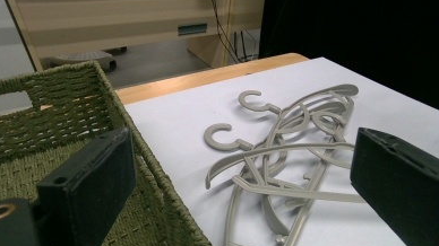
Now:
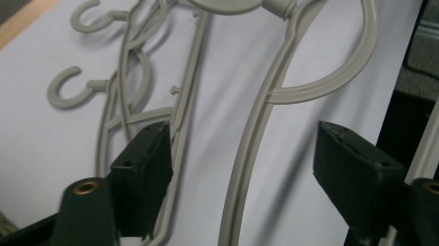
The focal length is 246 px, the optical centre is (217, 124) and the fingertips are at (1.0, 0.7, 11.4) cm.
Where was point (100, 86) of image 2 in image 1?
[244, 146]
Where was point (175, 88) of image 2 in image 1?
[308, 175]
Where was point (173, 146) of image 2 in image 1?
[295, 216]
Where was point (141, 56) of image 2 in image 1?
[281, 141]
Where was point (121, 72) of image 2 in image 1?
[268, 145]
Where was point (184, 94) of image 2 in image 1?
[315, 182]
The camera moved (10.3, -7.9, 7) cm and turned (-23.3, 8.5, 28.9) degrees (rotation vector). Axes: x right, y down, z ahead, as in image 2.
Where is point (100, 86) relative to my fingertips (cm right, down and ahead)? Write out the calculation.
Same point in image 1: (244, 146)
Lens distortion: small
Corrected for the turn = (244, 146) rotated by (23.3, -8.5, -28.9) degrees = (191, 40)
Shift in x = 191 - 100 = 91 px
Pixels from centre = 191 - 217 = -26 px
Depth = (focal length * move right - pixels from centre * move ahead) / shift = (246 * 10.3 - (-26) * 7) / 91 = (2533.8 - (-182)) / 91 = 2715.8 / 91 = 29.8 cm
Right of the camera = (x - centre x) * depth / focal length = (100 - 217) * 29.8 / 246 = -14.2 cm
Down from the camera = (y - centre y) * depth / focal length = (86 - 124) * 29.8 / 246 = -4.6 cm
From the fingertips = (right, down, depth) - fingertips = (-14.2, -4.6, 29.8) - (1.0, 0.7, 11.4) = (-15.2, -5.3, 18.4) cm
Between the fingers? no
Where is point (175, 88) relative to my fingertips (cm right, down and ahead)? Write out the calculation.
Same point in image 1: (308, 175)
Lens distortion: small
Corrected for the turn = (308, 175) rotated by (23.3, -8.5, -28.9) degrees = (260, 36)
Shift in x = 260 - 175 = 85 px
Pixels from centre = 260 - 217 = 43 px
Depth = (focal length * move right - pixels from centre * move ahead) / shift = (246 * 10.3 - 43 * 7) / 85 = (2533.8 - 301) / 85 = 2232.8 / 85 = 26.3 cm
Right of the camera = (x - centre x) * depth / focal length = (175 - 217) * 26.3 / 246 = -4.5 cm
Down from the camera = (y - centre y) * depth / focal length = (88 - 124) * 26.3 / 246 = -3.8 cm
From the fingertips = (right, down, depth) - fingertips = (-4.5, -3.8, 26.3) - (1.0, 0.7, 11.4) = (-5.5, -4.5, 14.9) cm
Between the fingers? no
